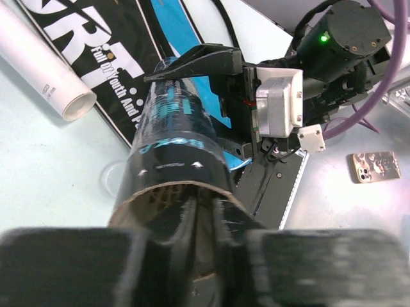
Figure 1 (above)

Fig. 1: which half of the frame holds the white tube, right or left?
left
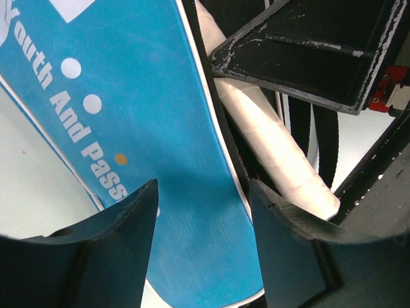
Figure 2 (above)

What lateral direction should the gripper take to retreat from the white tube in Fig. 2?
left
